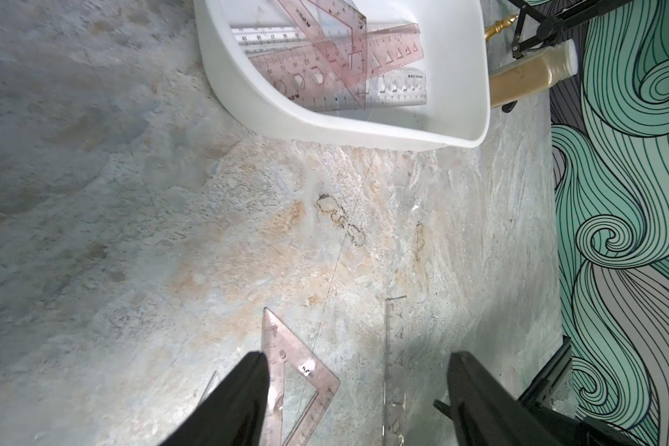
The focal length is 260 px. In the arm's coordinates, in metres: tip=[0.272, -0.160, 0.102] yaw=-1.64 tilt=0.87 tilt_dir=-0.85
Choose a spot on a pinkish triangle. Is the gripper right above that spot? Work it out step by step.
Pinkish triangle: at (272, 343)
Where the gripper would land: (262, 314)
Gap right in the image ~ 0.008 m
Gap up in the image ~ -0.018 m
Image right, in the arm's axes = (cos(yaw), sin(yaw)) = (cos(-1.64), sin(-1.64)) = (-0.069, -0.998)
Image up, in the arm's axes = (-sin(yaw), cos(yaw)) = (0.998, -0.069)
Move = gap right * image right + gap up * image up = 0.008 * (-0.069, -0.998) + (-0.018) * (0.998, -0.069) = (-0.019, -0.007) m
Target = tip + move = (0.272, -0.160) + (-0.019, -0.007) = (0.253, -0.167) m
Distance to move = sqrt((-0.019)**2 + (-0.007)**2) = 0.02025 m
Lined up (within 0.02 m)? 0.02025 >= 0.02, so no
